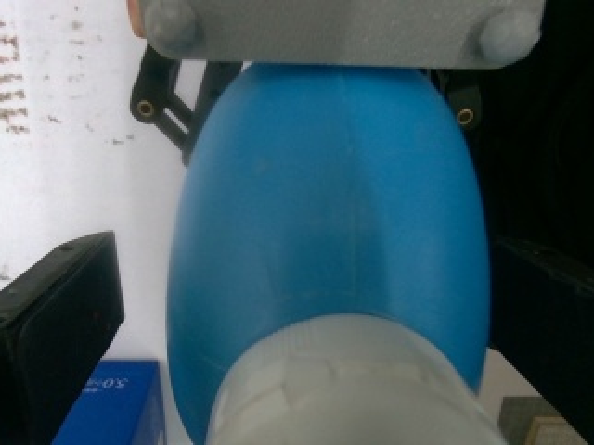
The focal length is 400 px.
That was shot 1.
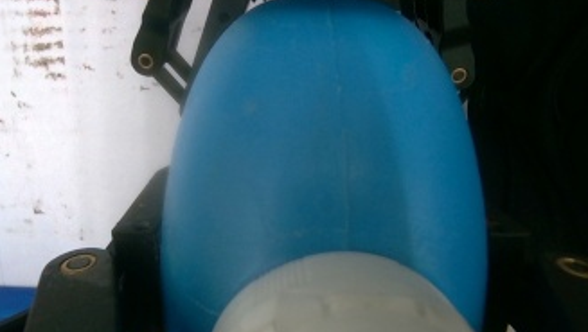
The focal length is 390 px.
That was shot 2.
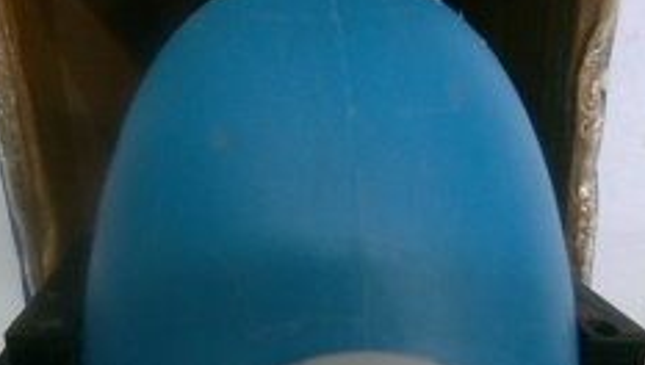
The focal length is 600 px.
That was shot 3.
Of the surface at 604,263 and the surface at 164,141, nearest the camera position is the surface at 164,141.
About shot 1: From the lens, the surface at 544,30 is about 14.1 inches away.
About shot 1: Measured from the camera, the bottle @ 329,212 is 2.7 inches away.
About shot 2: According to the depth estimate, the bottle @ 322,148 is 2.7 inches from the camera.
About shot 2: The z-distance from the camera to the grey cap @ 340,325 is 2.0 inches.
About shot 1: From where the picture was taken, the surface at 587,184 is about 14.6 inches away.
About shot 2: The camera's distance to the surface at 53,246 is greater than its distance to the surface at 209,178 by 10.2 inches.
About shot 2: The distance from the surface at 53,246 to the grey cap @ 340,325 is 14.2 inches.
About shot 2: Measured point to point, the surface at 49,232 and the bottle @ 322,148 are 13.6 inches apart.
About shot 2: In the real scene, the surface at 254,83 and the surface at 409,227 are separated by 1.5 inches, point to point.
